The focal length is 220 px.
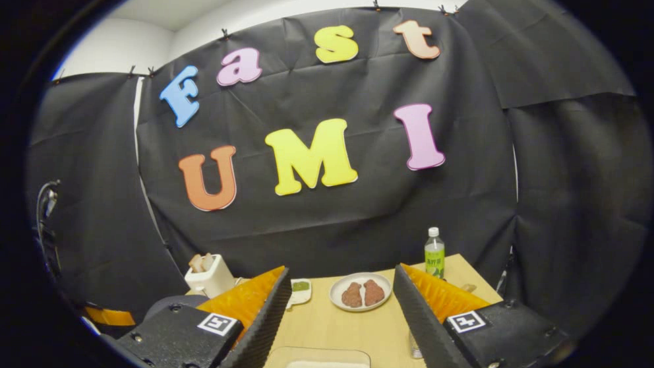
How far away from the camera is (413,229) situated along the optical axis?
82.7cm

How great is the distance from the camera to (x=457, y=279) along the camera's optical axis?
0.52m

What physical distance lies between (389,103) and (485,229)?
31.09 inches

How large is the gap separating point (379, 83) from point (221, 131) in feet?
2.42

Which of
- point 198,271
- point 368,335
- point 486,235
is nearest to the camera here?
point 368,335

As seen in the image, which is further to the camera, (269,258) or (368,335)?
(269,258)

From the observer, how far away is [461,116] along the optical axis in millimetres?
754

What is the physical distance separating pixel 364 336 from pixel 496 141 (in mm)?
1011

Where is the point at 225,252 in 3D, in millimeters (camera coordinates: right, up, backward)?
(-497, -370, -885)

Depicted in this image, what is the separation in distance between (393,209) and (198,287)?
0.82 metres

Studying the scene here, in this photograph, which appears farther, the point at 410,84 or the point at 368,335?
the point at 410,84

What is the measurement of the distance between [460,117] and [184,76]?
1366 millimetres

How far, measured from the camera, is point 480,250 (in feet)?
2.52

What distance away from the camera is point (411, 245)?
0.83m

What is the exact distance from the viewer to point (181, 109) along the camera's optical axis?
0.79 m

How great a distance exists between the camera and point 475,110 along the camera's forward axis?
731mm

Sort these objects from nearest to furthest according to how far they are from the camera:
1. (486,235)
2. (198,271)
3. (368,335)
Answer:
1. (368,335)
2. (198,271)
3. (486,235)

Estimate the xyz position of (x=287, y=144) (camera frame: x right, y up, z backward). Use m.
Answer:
(-0.165, 0.189, -0.858)

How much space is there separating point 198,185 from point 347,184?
688 mm

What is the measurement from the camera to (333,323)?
1.562 feet

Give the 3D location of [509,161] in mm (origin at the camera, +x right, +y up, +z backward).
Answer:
(849, 123, -705)

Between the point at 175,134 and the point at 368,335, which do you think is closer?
the point at 368,335

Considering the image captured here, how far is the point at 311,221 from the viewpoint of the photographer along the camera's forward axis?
2.842ft
